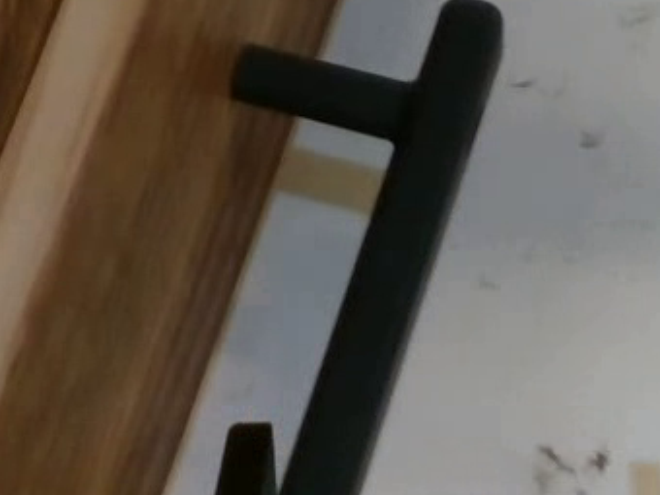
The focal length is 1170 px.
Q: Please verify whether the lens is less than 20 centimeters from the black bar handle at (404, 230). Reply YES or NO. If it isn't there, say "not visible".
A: NO
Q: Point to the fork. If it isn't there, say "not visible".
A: not visible
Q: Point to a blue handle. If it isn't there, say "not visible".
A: not visible
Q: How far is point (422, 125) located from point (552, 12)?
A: 9.7 centimeters
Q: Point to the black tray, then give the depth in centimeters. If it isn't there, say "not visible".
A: not visible
